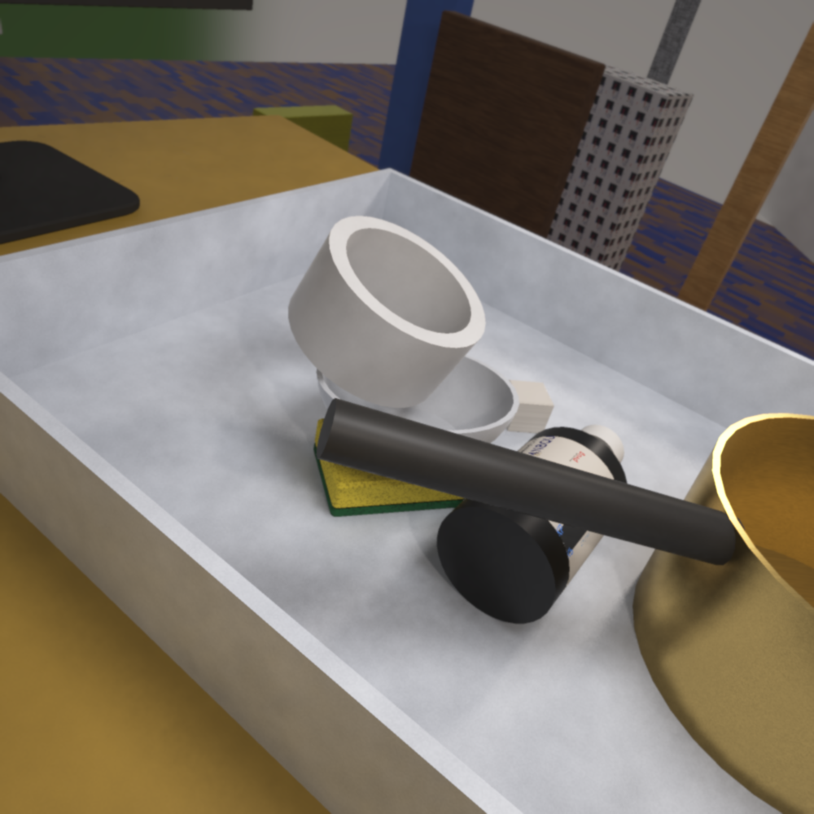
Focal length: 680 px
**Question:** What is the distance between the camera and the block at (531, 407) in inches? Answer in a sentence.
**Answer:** I'd say 17.2 inches.

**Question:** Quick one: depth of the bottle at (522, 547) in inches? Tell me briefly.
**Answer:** 11.6 inches from the camera.

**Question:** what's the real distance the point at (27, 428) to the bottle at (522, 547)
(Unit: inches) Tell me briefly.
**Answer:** Estimated: 8.4 inches.

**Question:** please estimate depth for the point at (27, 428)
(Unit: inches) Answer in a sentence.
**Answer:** The camera is 10.9 inches from the point at (27, 428).

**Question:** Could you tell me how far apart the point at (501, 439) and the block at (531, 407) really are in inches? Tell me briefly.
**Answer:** approx 1.1 inches

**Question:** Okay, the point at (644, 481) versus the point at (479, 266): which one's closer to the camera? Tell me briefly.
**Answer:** The point at (644, 481), it seems.

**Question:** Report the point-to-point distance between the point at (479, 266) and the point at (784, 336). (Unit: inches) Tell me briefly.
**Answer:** About 116.5 inches.

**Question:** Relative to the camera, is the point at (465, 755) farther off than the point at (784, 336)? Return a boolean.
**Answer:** false

